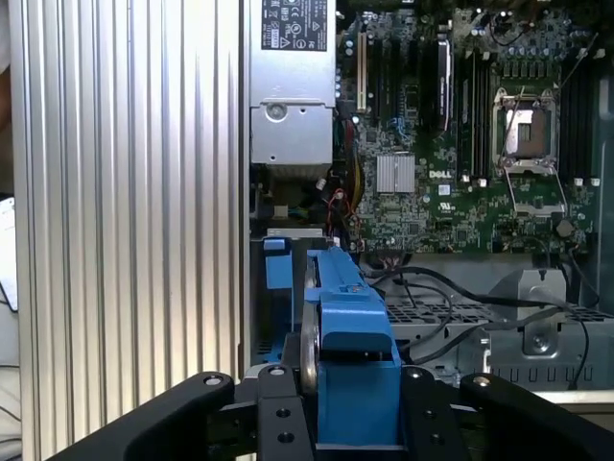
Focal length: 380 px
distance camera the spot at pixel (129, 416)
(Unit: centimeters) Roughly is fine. 9 cm
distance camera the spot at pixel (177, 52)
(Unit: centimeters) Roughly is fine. 45 cm
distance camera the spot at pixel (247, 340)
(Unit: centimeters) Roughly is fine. 30 cm
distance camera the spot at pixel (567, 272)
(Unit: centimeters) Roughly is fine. 46 cm
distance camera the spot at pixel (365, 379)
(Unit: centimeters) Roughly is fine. 11 cm
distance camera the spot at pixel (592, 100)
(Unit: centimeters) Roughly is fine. 44 cm
